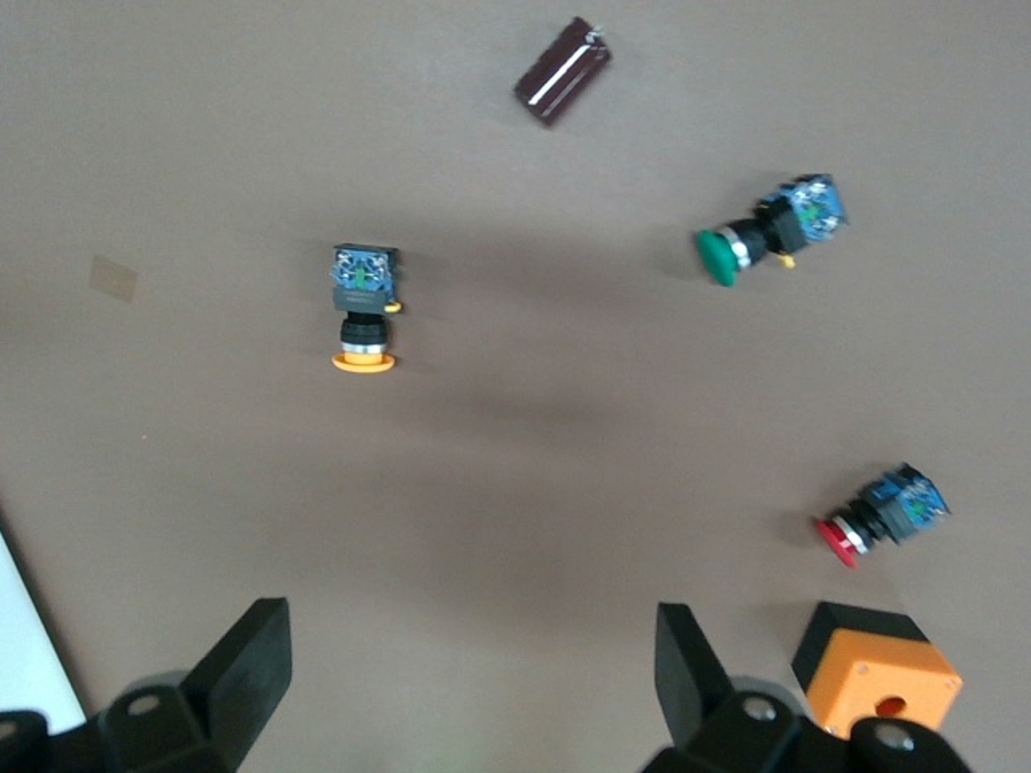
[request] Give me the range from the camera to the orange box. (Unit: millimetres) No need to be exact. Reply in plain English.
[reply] It's about 428 millimeters away.
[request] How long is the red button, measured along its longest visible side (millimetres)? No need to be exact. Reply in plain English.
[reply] Best guess, 80 millimeters.
